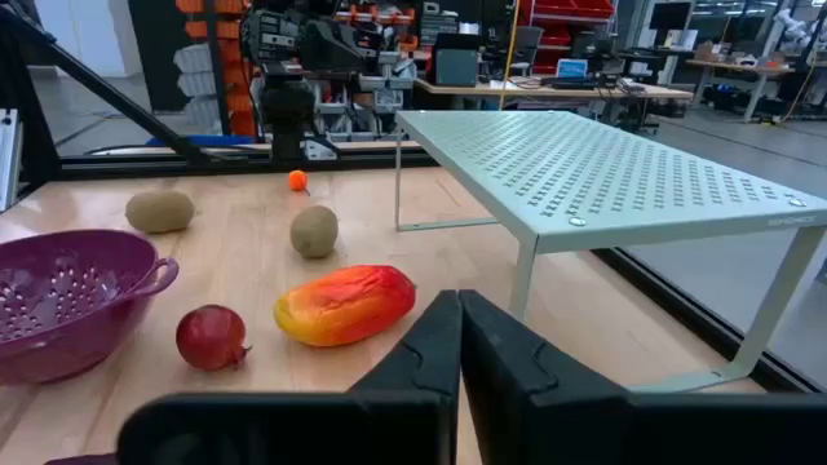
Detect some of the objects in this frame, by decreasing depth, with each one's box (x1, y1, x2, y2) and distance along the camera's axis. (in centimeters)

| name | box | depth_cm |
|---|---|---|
| wooden desk | [686, 59, 795, 123] | 498.3 |
| red storage bin | [540, 26, 571, 46] | 498.2 |
| red storage bin | [226, 89, 252, 112] | 261.5 |
| wooden desk | [416, 79, 693, 99] | 240.5 |
| brown kiwi | [125, 190, 195, 234] | 50.0 |
| wooden desk | [0, 168, 724, 465] | 48.7 |
| brown kiwi | [291, 205, 339, 258] | 46.5 |
| purple colander | [0, 230, 178, 385] | 34.2 |
| red yellow mango | [274, 265, 416, 346] | 34.1 |
| metal shelf rack | [395, 111, 827, 391] | 29.7 |

